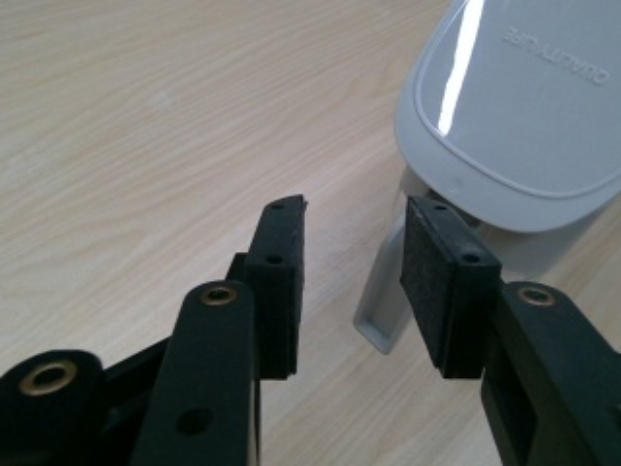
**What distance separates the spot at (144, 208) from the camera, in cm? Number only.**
25.8

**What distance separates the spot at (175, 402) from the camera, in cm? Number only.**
5.3

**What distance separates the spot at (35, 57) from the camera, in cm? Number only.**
34.6

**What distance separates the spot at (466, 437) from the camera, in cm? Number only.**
18.8

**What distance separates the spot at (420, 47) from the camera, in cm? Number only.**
38.4

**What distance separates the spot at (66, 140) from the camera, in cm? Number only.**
29.0

